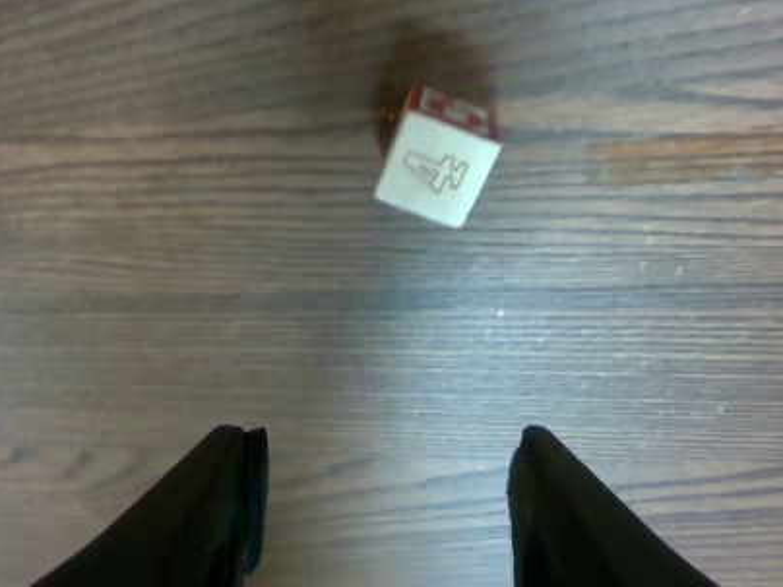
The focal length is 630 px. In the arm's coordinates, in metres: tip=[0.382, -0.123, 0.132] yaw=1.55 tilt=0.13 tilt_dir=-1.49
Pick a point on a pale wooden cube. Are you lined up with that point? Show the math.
Pale wooden cube: at (448, 142)
Spot straight below the gripper: (408, 194)
Offset right in the picture ≈ 0.011 m
Offset up in the picture ≈ 0.016 m
Picture right, in the arm's axes = (cos(yaw), sin(yaw)) = (cos(1.55), sin(1.55)) = (0.021, 1.000)
Picture up, in the arm's axes = (-sin(yaw), cos(yaw)) = (-1.000, 0.021)
Move = offset right × picture right + offset up × picture up = 0.011 × (0.021, 1.000) + 0.016 × (-1.000, 0.021) = (-0.016, 0.011) m
New position = tip + move = (0.382, -0.123) + (-0.016, 0.011) = (0.366, -0.112) m
Distance to move = √((-0.016)² + 0.011²) = 0.019 m
Lined up (within 0.02 m)? 0.019 < 0.02, so yes
